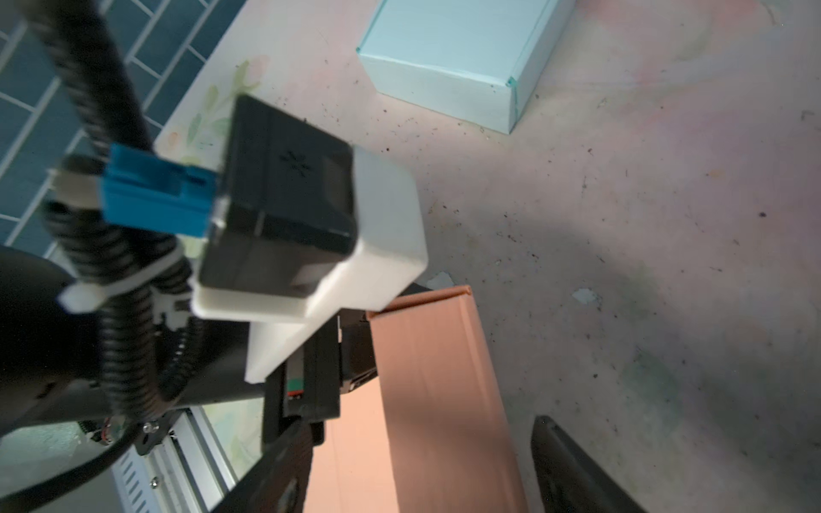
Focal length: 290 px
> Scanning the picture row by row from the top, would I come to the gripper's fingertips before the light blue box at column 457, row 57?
No.
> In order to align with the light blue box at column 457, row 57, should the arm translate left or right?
right
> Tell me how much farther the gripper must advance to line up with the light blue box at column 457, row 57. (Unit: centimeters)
20.2 cm ahead.
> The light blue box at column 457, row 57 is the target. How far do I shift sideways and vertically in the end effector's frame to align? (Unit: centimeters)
It's 3.4 cm right and 12.2 cm up.
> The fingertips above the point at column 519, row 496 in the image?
Yes.
